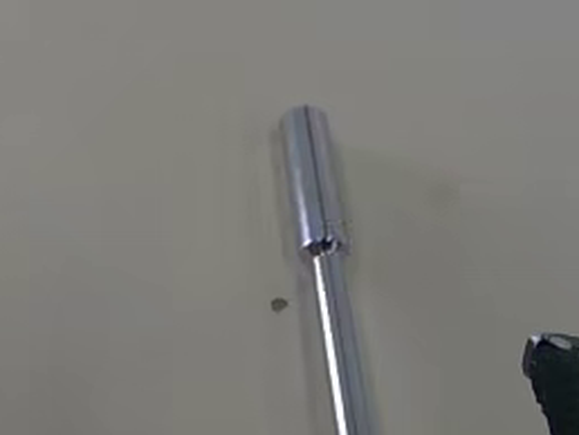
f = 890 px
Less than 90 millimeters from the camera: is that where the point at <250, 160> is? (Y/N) N
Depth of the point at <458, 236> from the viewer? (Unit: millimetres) 161 millimeters
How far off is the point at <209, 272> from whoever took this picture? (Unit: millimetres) 155 millimeters
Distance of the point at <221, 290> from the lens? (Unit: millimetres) 153 millimeters
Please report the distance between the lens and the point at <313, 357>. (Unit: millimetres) 146 millimeters
